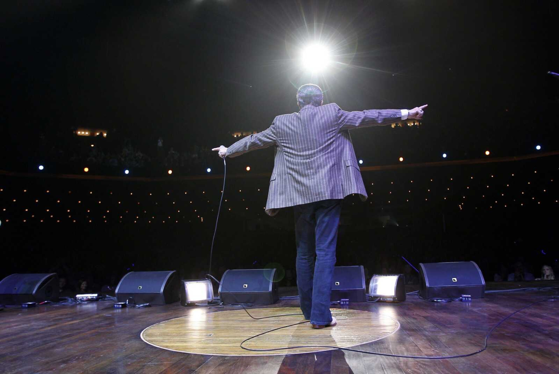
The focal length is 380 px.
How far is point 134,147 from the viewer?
864cm

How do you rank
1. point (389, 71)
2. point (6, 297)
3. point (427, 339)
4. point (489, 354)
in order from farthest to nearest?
point (389, 71), point (6, 297), point (427, 339), point (489, 354)

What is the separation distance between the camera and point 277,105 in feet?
28.5

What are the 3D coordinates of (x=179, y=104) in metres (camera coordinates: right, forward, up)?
(-2.42, 9.12, 2.00)

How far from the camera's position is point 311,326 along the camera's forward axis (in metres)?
2.15

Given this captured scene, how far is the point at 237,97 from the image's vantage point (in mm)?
8828

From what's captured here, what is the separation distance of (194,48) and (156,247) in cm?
430

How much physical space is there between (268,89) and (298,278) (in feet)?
20.9

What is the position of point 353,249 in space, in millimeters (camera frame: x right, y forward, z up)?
(1541, 7848, -1303)

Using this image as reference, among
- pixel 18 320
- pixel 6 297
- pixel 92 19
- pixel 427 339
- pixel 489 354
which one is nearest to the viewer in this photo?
pixel 489 354

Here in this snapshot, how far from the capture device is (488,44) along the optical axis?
259 inches

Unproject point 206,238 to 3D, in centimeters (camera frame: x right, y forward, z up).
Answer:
(-164, 851, -117)

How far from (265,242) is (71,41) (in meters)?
5.21

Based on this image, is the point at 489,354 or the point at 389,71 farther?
the point at 389,71

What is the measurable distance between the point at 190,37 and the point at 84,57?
211cm

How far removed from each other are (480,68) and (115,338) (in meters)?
7.83

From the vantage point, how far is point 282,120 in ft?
7.65

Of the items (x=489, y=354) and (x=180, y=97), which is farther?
(x=180, y=97)

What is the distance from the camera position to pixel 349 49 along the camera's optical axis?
21.4 feet

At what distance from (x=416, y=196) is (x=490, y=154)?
1.60 m

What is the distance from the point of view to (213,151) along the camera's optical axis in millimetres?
7738

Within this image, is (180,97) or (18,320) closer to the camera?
(18,320)

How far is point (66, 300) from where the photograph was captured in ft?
15.4
